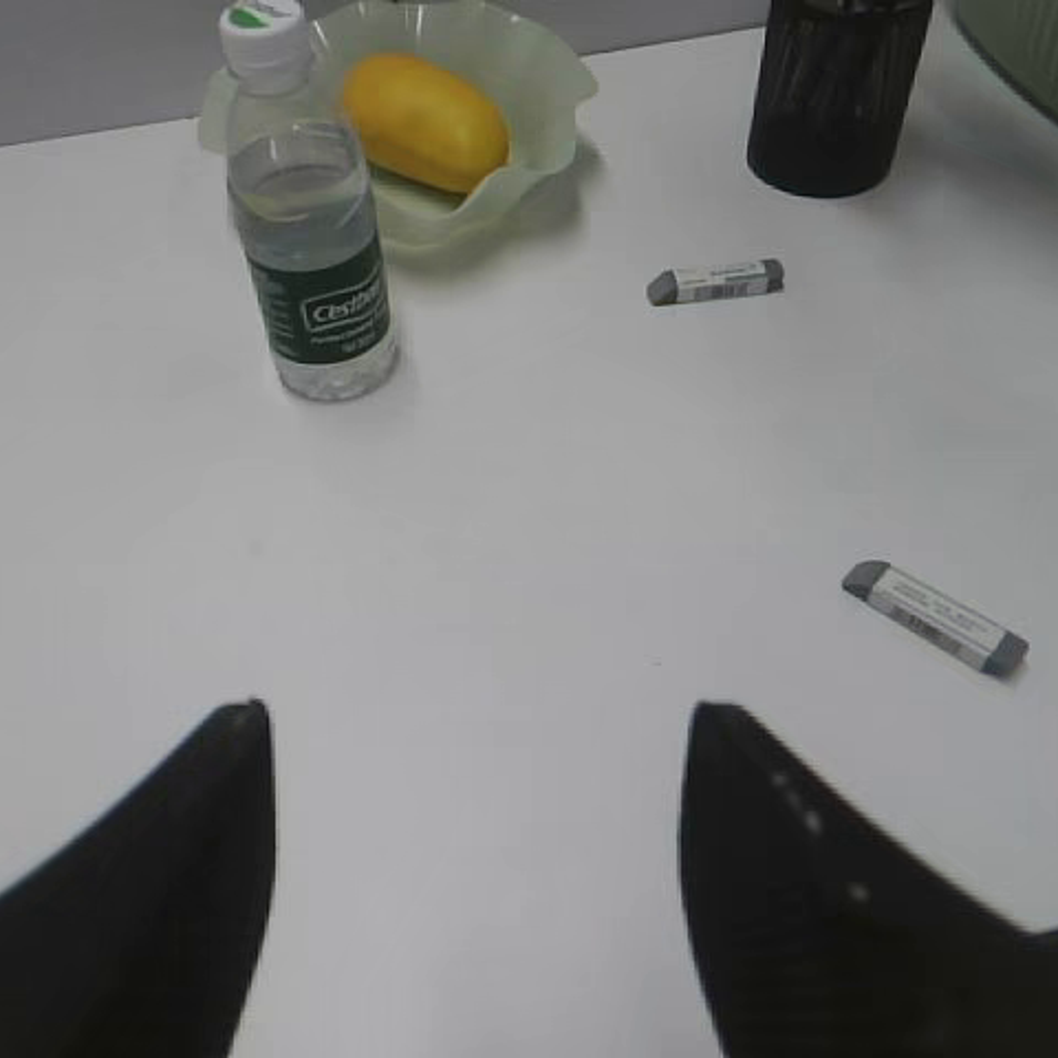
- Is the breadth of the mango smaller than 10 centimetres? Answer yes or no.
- Yes.
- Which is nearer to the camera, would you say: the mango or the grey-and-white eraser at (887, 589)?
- The grey-and-white eraser.
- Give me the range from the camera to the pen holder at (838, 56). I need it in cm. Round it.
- 53 centimetres.
